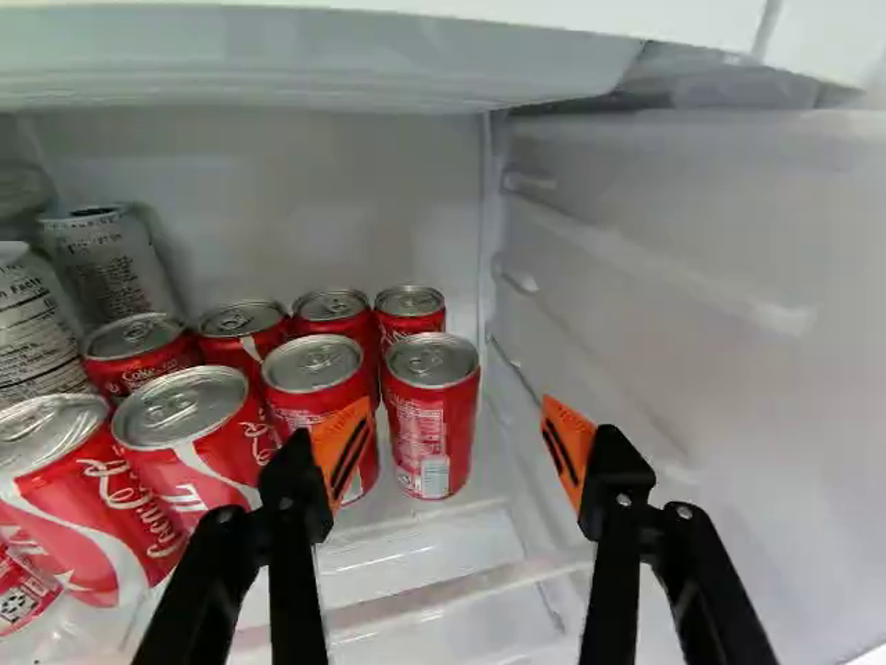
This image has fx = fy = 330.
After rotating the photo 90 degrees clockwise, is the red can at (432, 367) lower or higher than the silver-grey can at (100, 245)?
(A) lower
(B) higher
(A)
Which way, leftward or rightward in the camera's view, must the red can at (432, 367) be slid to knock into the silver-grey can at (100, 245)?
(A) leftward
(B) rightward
(A)
